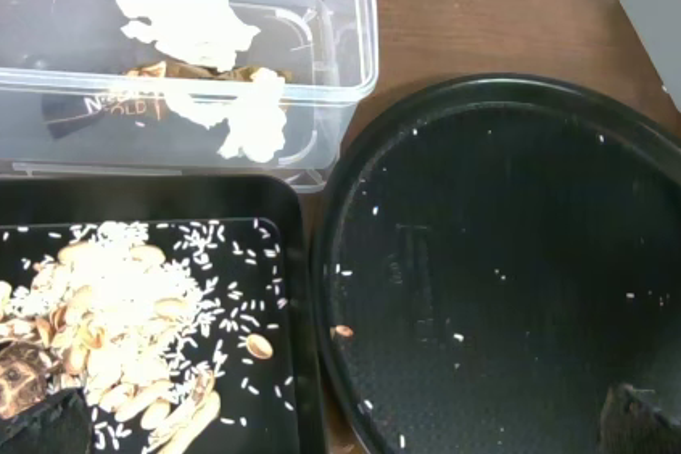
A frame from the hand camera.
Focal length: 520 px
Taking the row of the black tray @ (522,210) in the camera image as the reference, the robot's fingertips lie below it.
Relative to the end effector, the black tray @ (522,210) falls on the right.
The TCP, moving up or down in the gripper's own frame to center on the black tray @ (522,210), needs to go 8.8 cm down.
